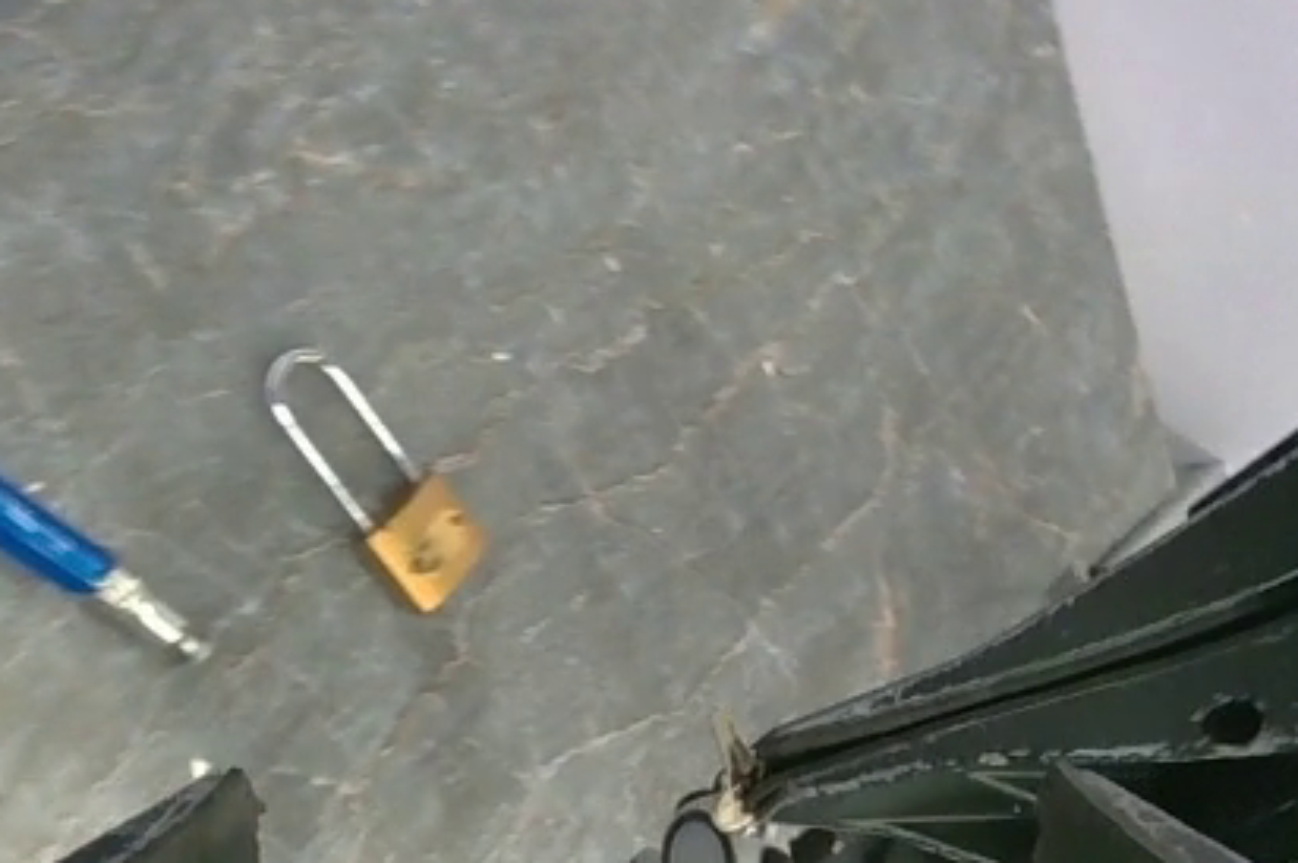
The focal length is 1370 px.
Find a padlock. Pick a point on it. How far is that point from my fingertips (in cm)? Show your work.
Where the fingertips would meet: pixel (649, 801), depth ~ 14.9 cm
Padlock: pixel (426, 546), depth ~ 35.8 cm
Forward = object depth - fingertip depth = 35.8 - 14.9 = 20.9 cm
Right of the fingertips ~ -6.1 cm
Down from the fingertips ~ -4.1 cm
Distance = sqrt(forward**2 + right**2 + down**2) = sqrt(20.9**2 + (-6.1)**2 + (-4.1)**2) = 22.2 cm
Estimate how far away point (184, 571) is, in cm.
32.1
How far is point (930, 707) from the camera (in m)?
0.236
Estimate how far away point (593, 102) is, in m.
0.431
